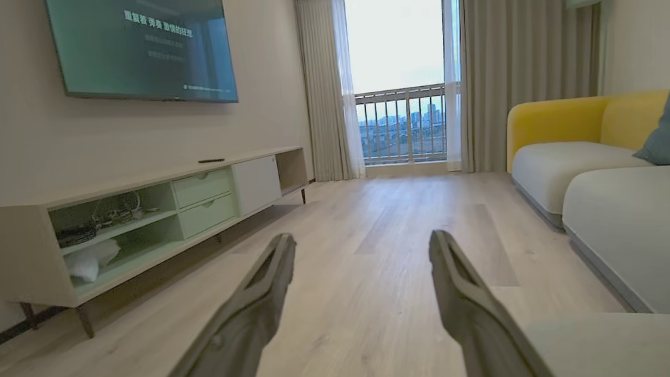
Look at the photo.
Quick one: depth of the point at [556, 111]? 2.4 m or so.
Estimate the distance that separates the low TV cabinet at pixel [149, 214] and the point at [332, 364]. I get 1.1 m.
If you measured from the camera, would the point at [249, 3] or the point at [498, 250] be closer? The point at [498, 250] is closer.
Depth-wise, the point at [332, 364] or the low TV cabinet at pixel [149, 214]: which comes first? the point at [332, 364]
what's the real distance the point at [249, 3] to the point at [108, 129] It's about 1.9 m.
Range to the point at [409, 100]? The depth is 3.9 m.
